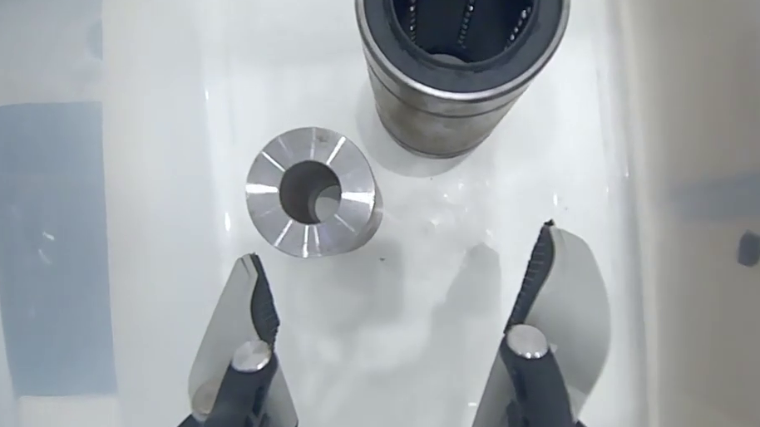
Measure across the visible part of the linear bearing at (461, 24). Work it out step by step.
Physical size ≈ 5.0 cm
Edges: (362, 46), (570, 1)
Size in the image = sqrt((570 - 362)^2 + (46 - 1)^2) = 213 px
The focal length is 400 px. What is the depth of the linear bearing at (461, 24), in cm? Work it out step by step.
Depth = focal length * physical size / size in the image = 400 * 5.0 / 213 = 9.4 cm
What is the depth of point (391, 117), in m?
0.130
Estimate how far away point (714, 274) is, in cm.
12.3
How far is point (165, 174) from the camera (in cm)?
16.3
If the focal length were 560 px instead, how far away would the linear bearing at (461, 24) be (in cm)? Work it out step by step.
Depth = focal length * physical size / size in the image = 560 * 5.0 / 213 = 13.1 cm
